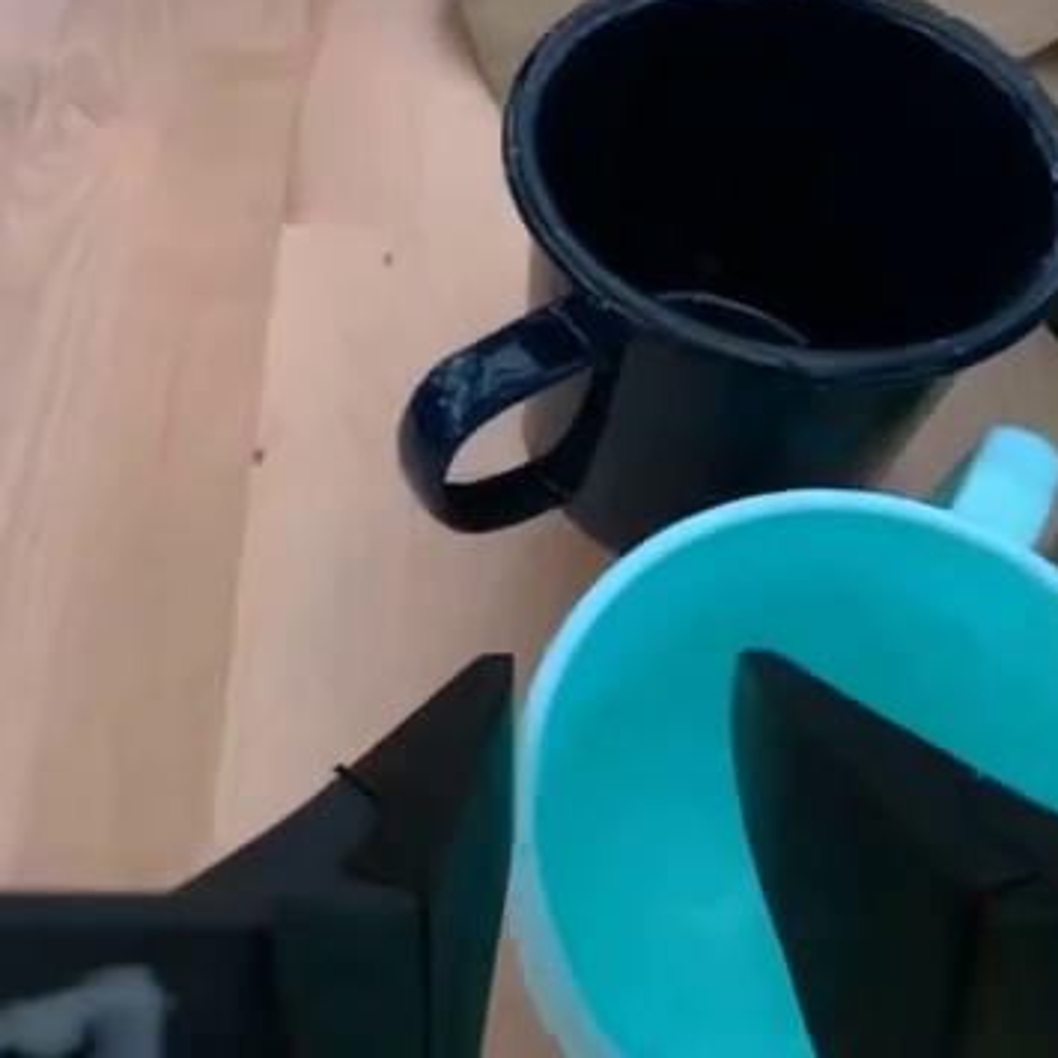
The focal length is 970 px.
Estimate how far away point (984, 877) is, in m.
0.059
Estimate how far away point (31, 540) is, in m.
0.270
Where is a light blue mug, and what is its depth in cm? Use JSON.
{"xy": [898, 591], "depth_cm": 13.5}
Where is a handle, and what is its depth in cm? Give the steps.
Position in the image: (996, 490)
Opposite edges: (966, 459), (1054, 503)
Size in the image = √((1054 - 966)² + (503 - 459)²) = 98 px
Physical size ≈ 1.5 cm
Distance from the camera = focal length · physical size / size in the image = 970 · 1.5 / 98 = 14.8 cm
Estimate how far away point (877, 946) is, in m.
0.070
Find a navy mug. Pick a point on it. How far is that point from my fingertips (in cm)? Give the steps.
Where the fingertips would meet: pixel (622, 690), depth ≈ 10.9 cm
Navy mug: pixel (800, 177), depth ≈ 21.5 cm
Forward = object depth - fingertip depth = 21.5 - 10.9 = 10.6 cm
Right of the fingertips ≈ 5.0 cm
Down from the fingertips ≈ -9.7 cm
Straight-line distance = √(forward² + right² + down²) = √(10.6² + 5.0² + (-9.7)²) = 15.2 cm
